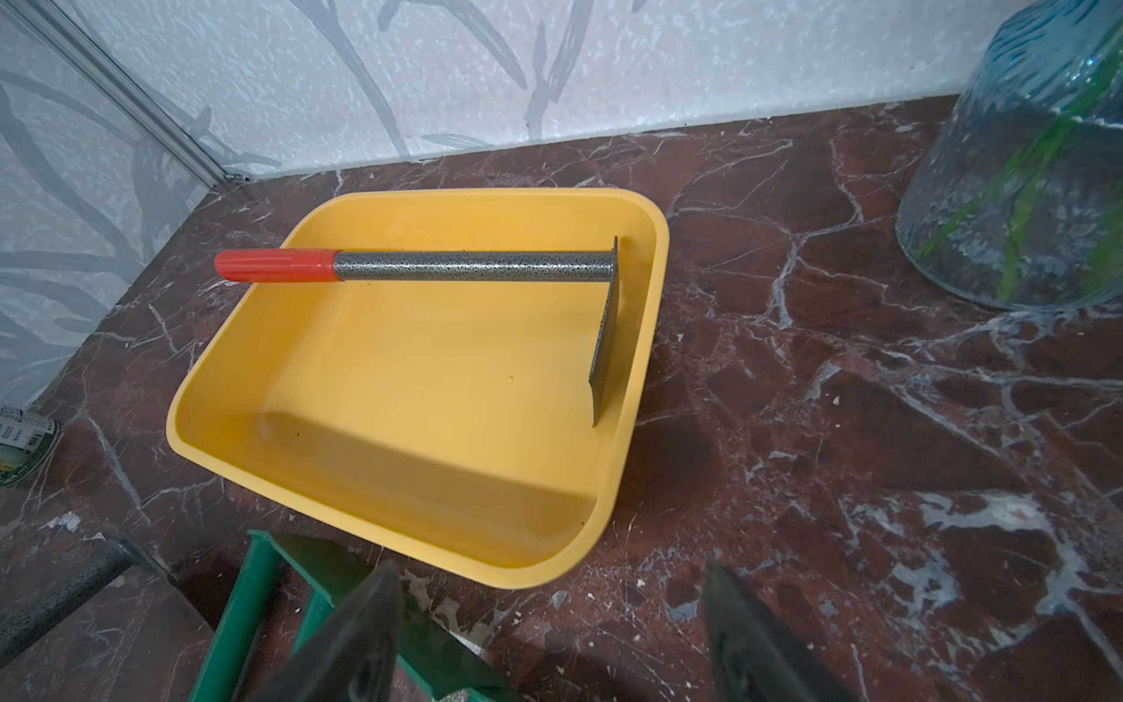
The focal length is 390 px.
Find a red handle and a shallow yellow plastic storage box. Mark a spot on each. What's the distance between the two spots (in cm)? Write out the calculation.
Red handle: pixel (240, 264), depth: about 33.1 cm
Shallow yellow plastic storage box: pixel (395, 405), depth: about 33.5 cm
Offset across the image: about 17.0 cm
Depth offset = 33.5 - 33.1 = 0.4 cm
Distance = sqrt(offset across the image^2 + depth offset^2) = sqrt(17.0^2 + 0.4^2) = 17.0 cm
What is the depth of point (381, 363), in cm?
36.0
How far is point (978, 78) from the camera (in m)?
0.211
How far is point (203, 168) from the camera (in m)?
0.664
